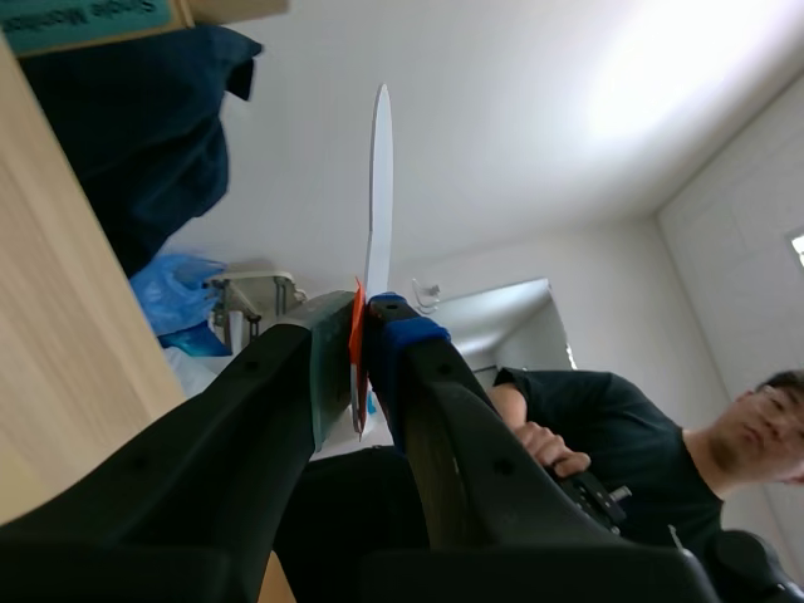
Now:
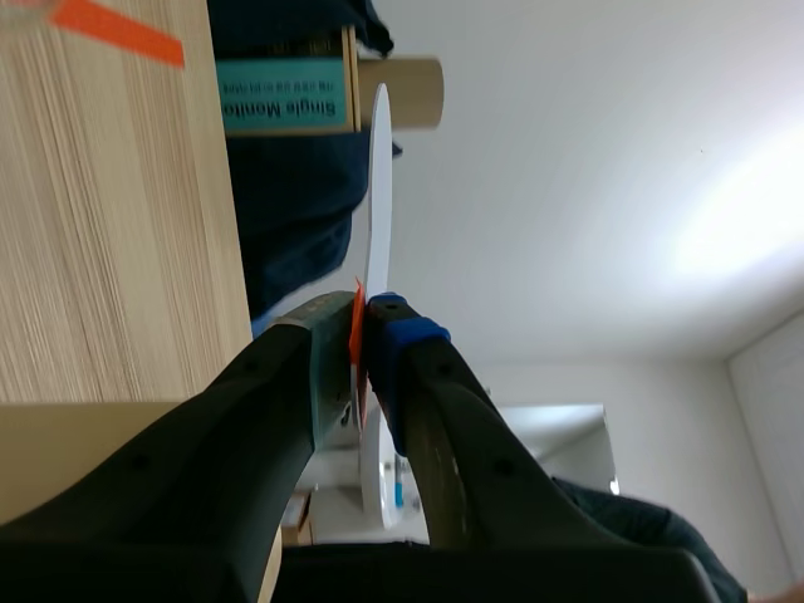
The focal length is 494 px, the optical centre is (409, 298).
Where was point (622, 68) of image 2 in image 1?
out of view
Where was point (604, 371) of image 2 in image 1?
[543, 247]
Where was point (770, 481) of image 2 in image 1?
[702, 318]
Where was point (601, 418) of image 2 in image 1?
[547, 293]
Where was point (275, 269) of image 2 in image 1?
[146, 207]
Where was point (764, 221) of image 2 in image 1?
[672, 67]
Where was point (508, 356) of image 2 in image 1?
[448, 251]
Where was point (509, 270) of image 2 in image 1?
[430, 164]
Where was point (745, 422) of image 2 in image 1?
[677, 270]
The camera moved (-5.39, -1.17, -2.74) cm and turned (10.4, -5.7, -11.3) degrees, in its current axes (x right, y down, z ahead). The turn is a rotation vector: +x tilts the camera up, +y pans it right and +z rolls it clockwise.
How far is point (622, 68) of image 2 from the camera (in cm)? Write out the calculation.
Match in image 1: out of view, so can't triangulate
Depth ≈ 102.8 cm
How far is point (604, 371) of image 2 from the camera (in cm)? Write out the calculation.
Match in image 1: (543, 247)
Lens distortion: small
With the camera's turn undone = (543, 247) rotated by (-10.4, 5.7, 11.3) degrees = (596, 369)
Disparity in x = 596 − 604 = -8 px, too small to triangulate
Depth ≈ 248.6 cm
